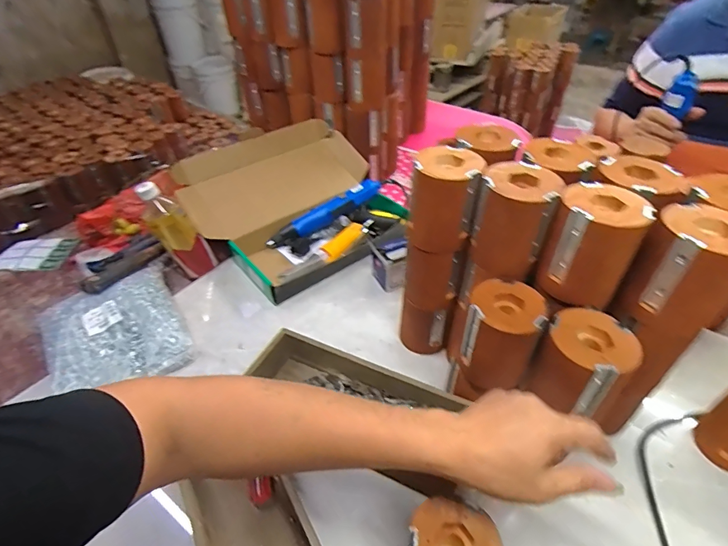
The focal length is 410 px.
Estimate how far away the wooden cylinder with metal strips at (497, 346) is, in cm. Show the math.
Endpoints: (504, 281), (472, 400)
Actual span ≈ 13.7 cm
Span in the image = √((504 - 472)² + (400 - 281)²) = 123 px
Depth = focal length · actual span / span in the image = 410 · 13.7 / 123 = 45.7 cm
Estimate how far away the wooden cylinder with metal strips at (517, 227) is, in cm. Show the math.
Endpoints: (532, 164), (490, 273)
Actual span ≈ 13.0 cm
Span in the image = √((532 - 490)² + (273 - 164)²) = 117 px
Depth = focal length · actual span / span in the image = 410 · 13.0 / 117 = 45.6 cm
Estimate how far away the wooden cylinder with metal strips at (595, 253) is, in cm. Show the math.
Endpoints: (618, 186), (563, 303)
Actual span ≈ 13.1 cm
Span in the image = √((618 - 563)² + (303 - 186)²) = 129 px
Depth = focal length · actual span / span in the image = 410 · 13.1 / 129 = 41.6 cm
